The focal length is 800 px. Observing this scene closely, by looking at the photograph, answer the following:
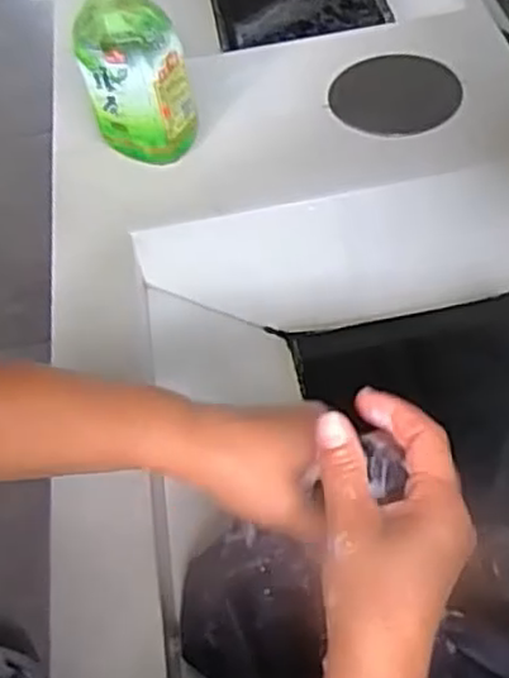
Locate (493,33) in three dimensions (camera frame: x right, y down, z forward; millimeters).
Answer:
(267, -340, 896)

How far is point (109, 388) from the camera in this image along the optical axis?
0.423 metres

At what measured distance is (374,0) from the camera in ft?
4.100

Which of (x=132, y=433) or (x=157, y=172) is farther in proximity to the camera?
(x=157, y=172)

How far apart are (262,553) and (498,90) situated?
1.924 feet

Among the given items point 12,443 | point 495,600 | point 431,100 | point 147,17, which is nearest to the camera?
point 12,443

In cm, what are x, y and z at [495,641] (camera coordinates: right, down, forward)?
(17.6, 22.1, 56.1)

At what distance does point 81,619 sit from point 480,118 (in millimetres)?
614

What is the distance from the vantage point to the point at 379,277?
2.726 ft

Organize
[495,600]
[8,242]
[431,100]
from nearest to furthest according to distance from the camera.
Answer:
[495,600] → [431,100] → [8,242]

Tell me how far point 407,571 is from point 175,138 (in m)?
0.583

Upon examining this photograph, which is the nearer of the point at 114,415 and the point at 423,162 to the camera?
the point at 114,415

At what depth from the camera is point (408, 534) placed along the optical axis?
1.166 feet

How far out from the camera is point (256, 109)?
89.3cm

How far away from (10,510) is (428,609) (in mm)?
1265

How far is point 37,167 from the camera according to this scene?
211.5cm

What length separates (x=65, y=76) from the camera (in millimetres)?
927

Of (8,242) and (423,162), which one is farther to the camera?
(8,242)

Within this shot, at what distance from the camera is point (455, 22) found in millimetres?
938

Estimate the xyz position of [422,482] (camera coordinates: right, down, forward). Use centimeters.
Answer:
(7.9, 6.8, 36.9)

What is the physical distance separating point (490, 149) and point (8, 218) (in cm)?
165.2

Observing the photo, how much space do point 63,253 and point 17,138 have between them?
1410 millimetres

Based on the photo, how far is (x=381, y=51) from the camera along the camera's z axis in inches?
36.81
